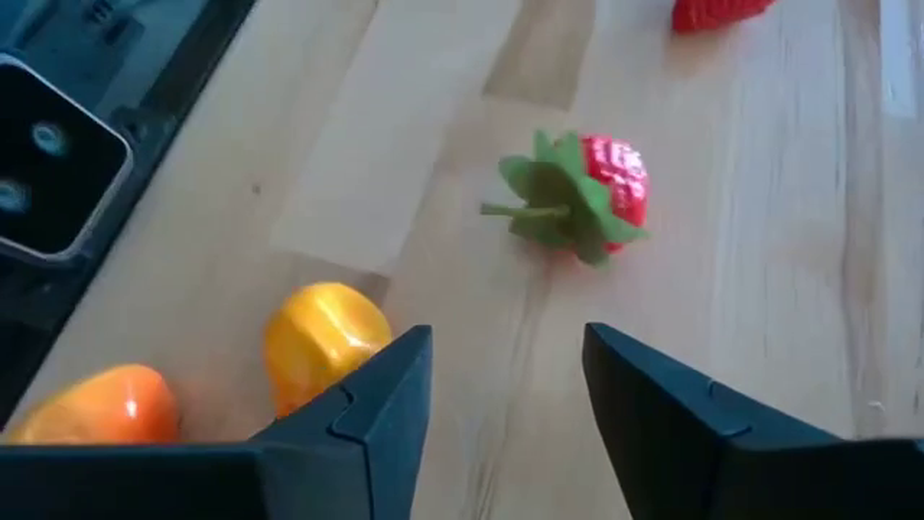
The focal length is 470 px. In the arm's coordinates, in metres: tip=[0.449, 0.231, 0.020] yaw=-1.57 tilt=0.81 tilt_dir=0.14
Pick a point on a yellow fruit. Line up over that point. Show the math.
Yellow fruit: at (325, 332)
Where the gripper would land: (519, 357)
Error right in the image ≈ -0.043 m
Error up in the image ≈ 0.000 m
Image right, in the arm's axes = (cos(yaw), sin(yaw)) = (cos(-1.57), sin(-1.57)) = (0.001, -1.000)
Image up, in the arm's axes = (-sin(yaw), cos(yaw)) = (1.000, 0.001)
Move = error right × image right + error up × image up = -0.043 × (0.001, -1.000) + 0.000 × (1.000, 0.001) = (0.000, 0.043) m
New position = tip + move = (0.449, 0.231) + (0.000, 0.043) = (0.449, 0.274) m
Distance to move = √(0.000² + 0.043²) = 0.043 m
Lined up already (within 0.02 m)? 0.043 ≥ 0.02, so no
